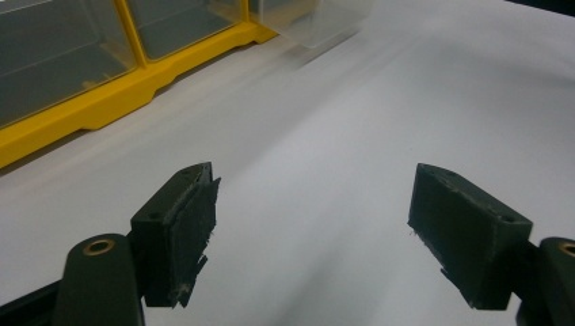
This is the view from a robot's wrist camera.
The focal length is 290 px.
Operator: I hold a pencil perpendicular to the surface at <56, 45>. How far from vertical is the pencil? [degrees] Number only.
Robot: 87
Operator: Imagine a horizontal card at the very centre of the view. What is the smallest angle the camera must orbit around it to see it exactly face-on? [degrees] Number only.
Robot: 41
